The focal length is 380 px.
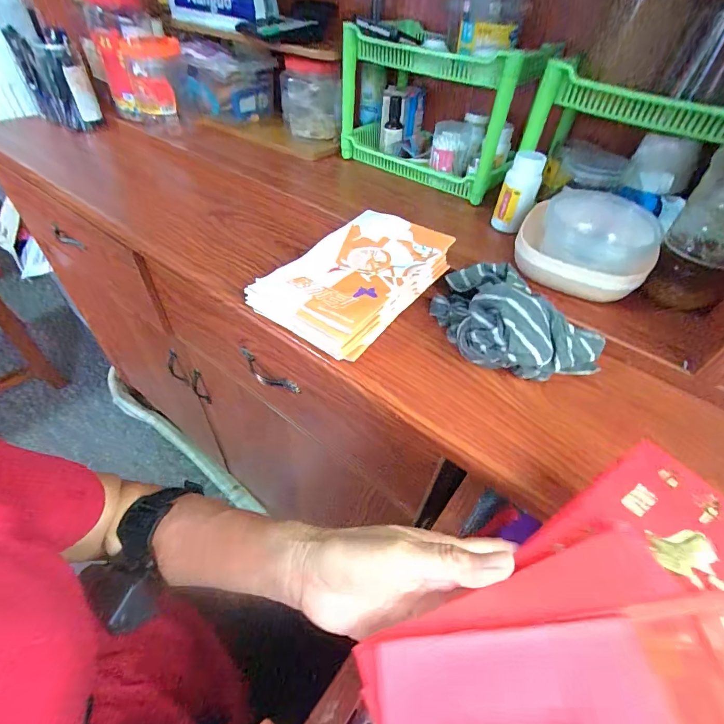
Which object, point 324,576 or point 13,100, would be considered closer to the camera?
point 324,576

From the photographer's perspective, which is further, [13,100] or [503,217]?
[13,100]

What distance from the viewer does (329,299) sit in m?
0.37

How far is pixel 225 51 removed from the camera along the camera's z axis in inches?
26.39

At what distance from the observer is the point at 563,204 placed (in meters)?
0.42

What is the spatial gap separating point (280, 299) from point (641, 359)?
0.36 metres

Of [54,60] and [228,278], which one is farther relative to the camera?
[54,60]

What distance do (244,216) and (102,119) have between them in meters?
0.43

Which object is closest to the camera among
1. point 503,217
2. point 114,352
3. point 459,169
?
point 503,217

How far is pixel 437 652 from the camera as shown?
0.640ft

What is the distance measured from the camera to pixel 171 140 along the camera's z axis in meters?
0.66

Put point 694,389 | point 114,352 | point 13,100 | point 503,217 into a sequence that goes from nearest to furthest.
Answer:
point 694,389
point 503,217
point 13,100
point 114,352

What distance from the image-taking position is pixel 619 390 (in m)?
0.35

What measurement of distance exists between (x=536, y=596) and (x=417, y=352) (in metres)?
0.22

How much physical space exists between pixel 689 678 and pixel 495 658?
0.286 feet

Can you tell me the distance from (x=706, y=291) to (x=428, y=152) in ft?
1.38

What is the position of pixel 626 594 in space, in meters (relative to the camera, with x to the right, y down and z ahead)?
(0.141, 0.124, 0.199)

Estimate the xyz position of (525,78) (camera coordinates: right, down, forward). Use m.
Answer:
(0.208, -0.362, 0.482)

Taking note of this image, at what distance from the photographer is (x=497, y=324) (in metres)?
0.33

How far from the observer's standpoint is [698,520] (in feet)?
0.73

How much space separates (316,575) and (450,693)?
88mm

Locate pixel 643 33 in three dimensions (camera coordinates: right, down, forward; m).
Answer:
(0.339, -0.397, 0.454)

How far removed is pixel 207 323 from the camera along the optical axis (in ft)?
1.78
